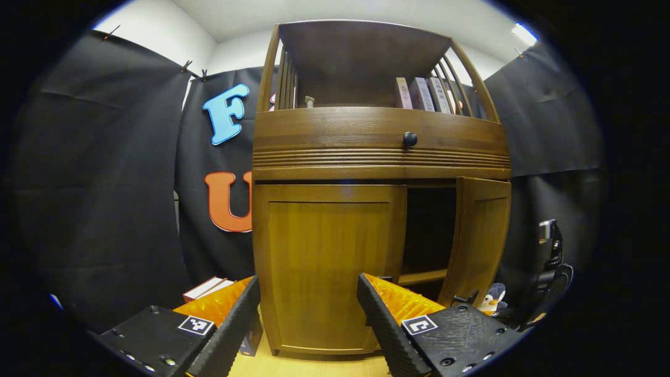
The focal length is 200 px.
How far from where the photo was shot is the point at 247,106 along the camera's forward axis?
786mm

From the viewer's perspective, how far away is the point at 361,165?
315 millimetres

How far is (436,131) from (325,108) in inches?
8.29

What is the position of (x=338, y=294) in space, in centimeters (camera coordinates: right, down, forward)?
(1.2, 22.6, 32.5)

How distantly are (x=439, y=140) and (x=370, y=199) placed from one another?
0.183 metres

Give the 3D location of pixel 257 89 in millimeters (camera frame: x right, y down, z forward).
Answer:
(-368, -561, 802)

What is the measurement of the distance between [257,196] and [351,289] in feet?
0.848

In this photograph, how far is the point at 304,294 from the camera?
0.322 meters

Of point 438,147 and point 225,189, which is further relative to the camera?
point 225,189

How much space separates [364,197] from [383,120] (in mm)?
158

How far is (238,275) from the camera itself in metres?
0.763

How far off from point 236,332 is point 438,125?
42.1 cm

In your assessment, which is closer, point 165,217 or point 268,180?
point 268,180

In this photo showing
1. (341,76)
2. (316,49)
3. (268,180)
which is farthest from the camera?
(341,76)

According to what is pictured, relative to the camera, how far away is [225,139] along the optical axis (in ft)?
2.504

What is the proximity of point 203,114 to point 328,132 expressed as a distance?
831mm

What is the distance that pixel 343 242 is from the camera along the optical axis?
322 mm

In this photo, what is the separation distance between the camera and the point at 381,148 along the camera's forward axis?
0.317m

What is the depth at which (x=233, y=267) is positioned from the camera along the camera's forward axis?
76.1cm

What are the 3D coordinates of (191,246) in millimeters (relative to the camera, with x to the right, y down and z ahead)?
(-688, 321, 731)

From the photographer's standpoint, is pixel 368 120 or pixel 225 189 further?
pixel 225 189

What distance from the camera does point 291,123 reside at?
318mm

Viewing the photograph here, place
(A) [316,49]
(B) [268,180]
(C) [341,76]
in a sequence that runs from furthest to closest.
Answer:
(C) [341,76] > (A) [316,49] > (B) [268,180]
